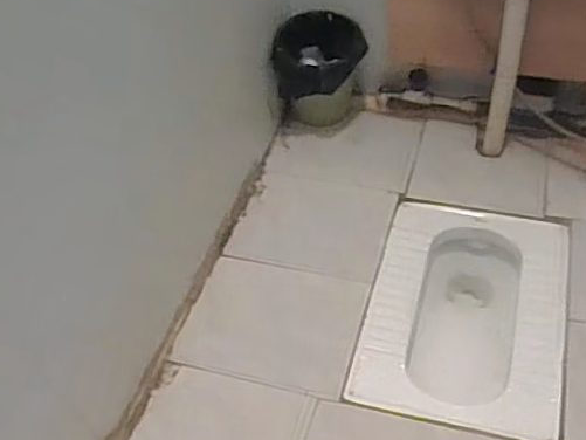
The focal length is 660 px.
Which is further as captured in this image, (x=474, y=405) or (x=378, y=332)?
(x=378, y=332)

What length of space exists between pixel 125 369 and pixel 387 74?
1095 millimetres

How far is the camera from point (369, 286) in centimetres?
150.7

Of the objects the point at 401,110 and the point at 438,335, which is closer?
the point at 438,335

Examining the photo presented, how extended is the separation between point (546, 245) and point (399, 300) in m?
0.387

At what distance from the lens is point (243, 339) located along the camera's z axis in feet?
4.692

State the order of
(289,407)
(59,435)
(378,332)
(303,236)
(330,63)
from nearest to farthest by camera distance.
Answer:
(59,435) → (289,407) → (378,332) → (303,236) → (330,63)

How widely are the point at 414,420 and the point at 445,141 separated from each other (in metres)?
0.836

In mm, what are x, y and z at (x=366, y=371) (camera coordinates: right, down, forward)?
(152, 312, 1344)

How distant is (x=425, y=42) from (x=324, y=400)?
3.043 ft

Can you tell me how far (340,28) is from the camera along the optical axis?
1.795 metres

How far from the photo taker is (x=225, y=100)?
61.31 inches

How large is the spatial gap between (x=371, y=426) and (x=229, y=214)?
64.0 centimetres

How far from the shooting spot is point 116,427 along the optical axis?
1.266m

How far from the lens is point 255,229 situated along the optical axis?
1640 mm

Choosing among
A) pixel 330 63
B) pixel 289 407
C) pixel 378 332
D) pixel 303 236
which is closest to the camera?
pixel 289 407

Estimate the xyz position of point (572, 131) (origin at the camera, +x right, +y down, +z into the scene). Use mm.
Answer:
(716, -227, 1642)

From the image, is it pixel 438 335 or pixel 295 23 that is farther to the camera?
pixel 295 23

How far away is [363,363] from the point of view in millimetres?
1358

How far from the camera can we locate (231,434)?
1256mm

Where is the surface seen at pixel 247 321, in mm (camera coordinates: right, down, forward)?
(-101, 224, 1463)

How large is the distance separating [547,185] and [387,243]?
1.513 ft

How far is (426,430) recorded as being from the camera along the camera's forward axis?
48.67 inches
